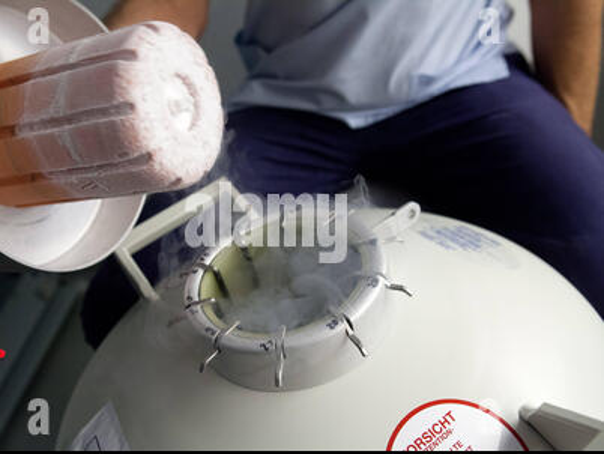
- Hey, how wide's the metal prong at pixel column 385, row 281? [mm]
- Approximately 11 mm.
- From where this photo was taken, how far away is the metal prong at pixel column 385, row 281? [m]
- Its depth is about 0.738 m.
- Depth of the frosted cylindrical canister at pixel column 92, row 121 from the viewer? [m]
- It's about 0.622 m away.
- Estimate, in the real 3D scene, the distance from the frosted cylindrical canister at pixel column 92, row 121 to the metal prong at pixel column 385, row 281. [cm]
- 30.0 cm or so.
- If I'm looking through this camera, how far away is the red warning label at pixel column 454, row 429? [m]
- Roughly 0.721 m.
